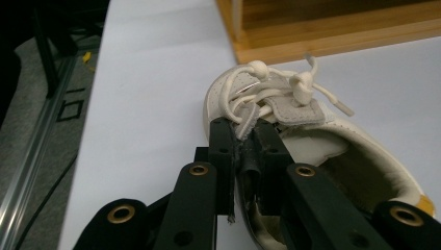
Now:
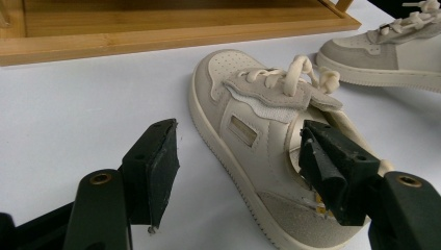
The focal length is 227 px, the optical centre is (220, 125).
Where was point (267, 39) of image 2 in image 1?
out of view
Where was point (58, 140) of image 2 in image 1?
hidden
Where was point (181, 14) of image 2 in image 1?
[358, 17]
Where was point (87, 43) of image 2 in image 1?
[292, 50]
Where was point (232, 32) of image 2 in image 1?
[419, 30]
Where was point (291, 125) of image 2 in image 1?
moved
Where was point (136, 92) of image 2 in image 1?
[337, 89]
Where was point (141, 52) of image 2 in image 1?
[331, 55]
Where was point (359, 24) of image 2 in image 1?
out of view
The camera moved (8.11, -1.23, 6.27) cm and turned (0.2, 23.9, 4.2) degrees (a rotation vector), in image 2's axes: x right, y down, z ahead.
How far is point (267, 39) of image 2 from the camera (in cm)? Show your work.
In image 1: out of view, so can't triangulate
Depth ≈ 28.9 cm
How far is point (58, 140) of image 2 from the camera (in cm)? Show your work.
In image 1: hidden, so can't triangulate
Depth ≈ 14.5 cm
